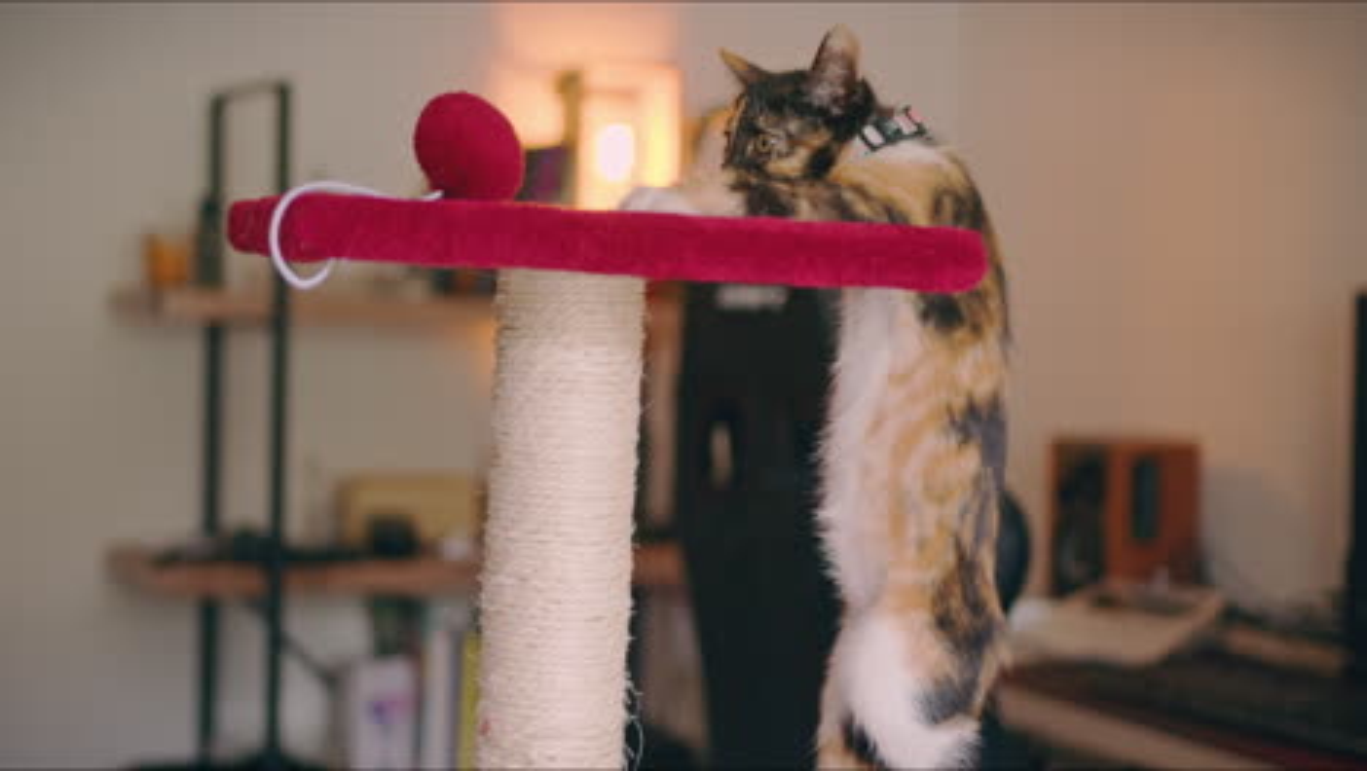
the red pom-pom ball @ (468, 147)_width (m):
0.06
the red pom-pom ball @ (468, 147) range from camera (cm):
119
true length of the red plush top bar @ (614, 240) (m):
0.43
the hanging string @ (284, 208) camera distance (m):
1.13
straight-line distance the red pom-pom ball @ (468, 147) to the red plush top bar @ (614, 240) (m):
0.13
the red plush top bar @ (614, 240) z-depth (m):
1.12
